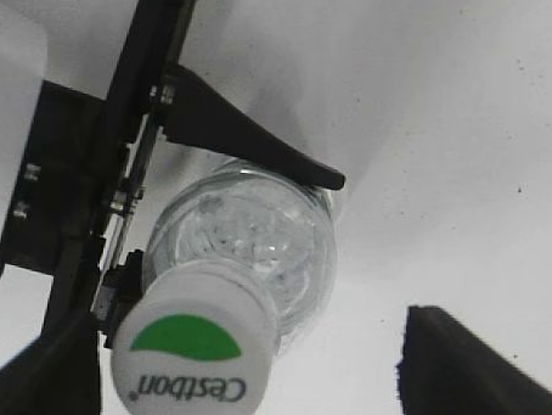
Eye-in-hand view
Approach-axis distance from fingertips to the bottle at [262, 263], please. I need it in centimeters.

approximately 5.1 centimeters

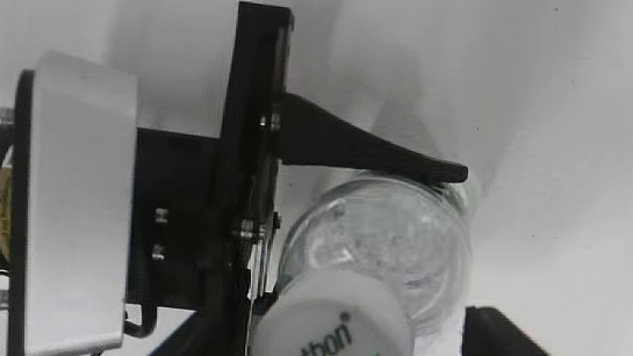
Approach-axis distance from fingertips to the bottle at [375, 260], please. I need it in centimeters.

approximately 5.1 centimeters

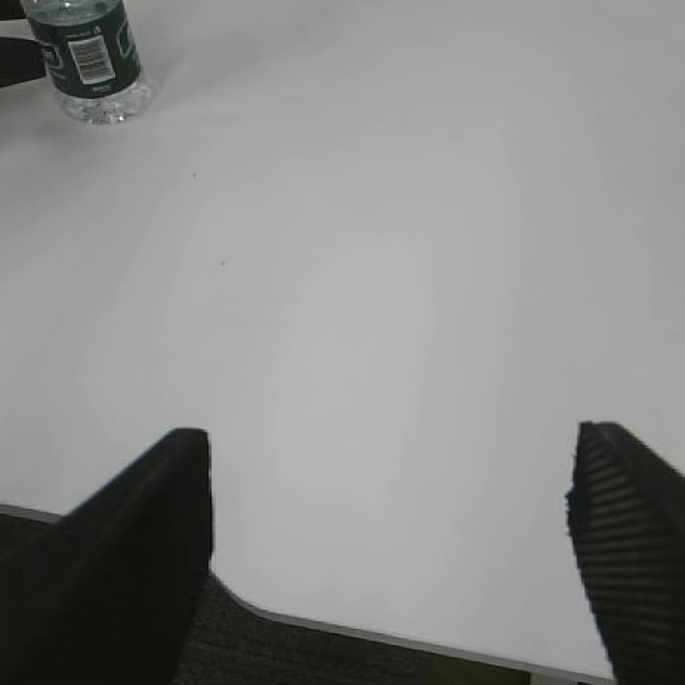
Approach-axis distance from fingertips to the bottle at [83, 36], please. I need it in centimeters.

approximately 37.4 centimeters

